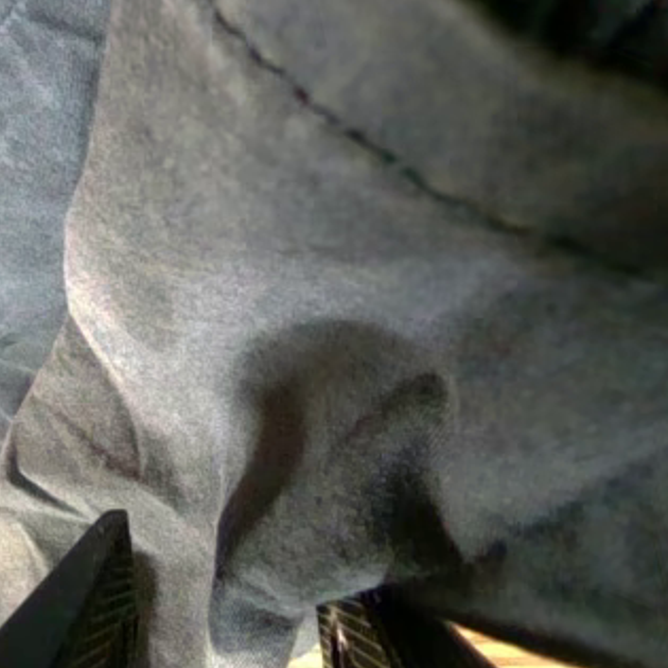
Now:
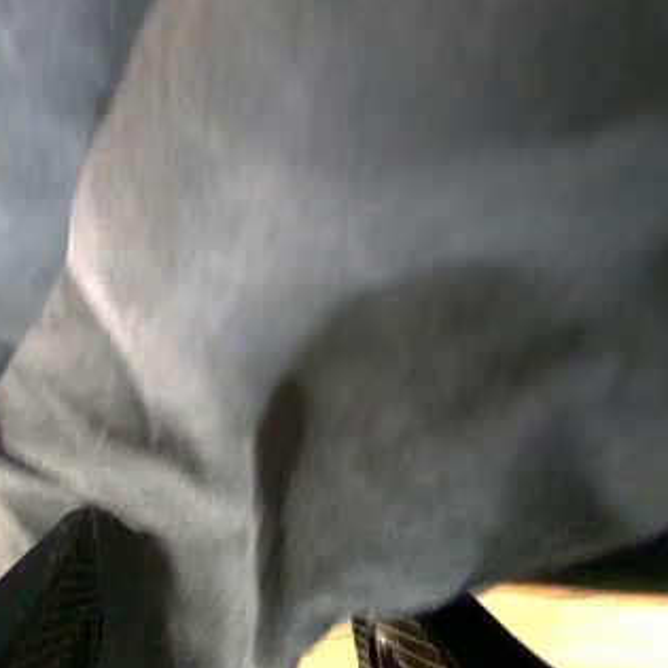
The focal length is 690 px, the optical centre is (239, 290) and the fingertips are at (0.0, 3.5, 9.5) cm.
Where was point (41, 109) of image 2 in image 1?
[34, 196]
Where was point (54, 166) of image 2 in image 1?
[50, 241]
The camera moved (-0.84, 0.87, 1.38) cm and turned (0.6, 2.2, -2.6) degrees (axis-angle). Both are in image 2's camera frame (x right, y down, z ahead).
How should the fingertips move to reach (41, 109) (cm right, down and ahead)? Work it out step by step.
In image 1: (34, 196)
Lens distortion: small
With the camera's turn undone = (34, 196) rotated by (-0.6, -2.2, 2.6) degrees = (10, 192)
Disparity in y = 192 - 109 = 83 px
Pixels from centre = 192 - 290 = -98 px
Depth = (focal length × move down - pixels from centre × move ahead) / disparity = (690 × 0.87 - (-98) × 1.38) / 83 = (600.3 - (-135.24)) / 83 = 735.54 / 83 = 8.9 cm
Right of the camera = (x - centre x) × depth / focal length = (41 - 239) × 8.9 / 690 = -2.6 cm
Down from the camera = (y - centre y) × depth / focal length = (109 - 290) × 8.9 / 690 = -2.3 cm
From the fingertips = (right, down, depth) - fingertips = (-2.6, -2.3, 8.9) - (0.0, 3.5, 9.5) = (-2.6, -5.8, -0.6) cm
Would the fingertips close on that exact spot? no
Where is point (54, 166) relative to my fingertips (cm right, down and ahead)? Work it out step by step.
In image 1: (50, 241)
Lens distortion: small
With the camera's turn undone = (50, 241) rotated by (-0.6, -2.2, 2.6) degrees = (24, 239)
Disparity in y = 239 - 166 = 73 px
Pixels from centre = 239 - 290 = -51 px
Depth = (focal length × move down - pixels from centre × move ahead) / disparity = (690 × 0.87 - (-51) × 1.38) / 73 = (600.3 - (-70.38)) / 73 = 670.68 / 73 = 9.2 cm
Right of the camera = (x - centre x) × depth / focal length = (54 - 239) × 9.2 / 690 = -2.5 cm
Down from the camera = (y - centre y) × depth / focal length = (166 - 290) × 9.2 / 690 = -1.7 cm
From the fingertips = (right, down, depth) - fingertips = (-2.5, -1.7, 9.2) - (0.0, 3.5, 9.5) = (-2.5, -5.2, -0.3) cm
Would the fingertips close on that exact spot? no
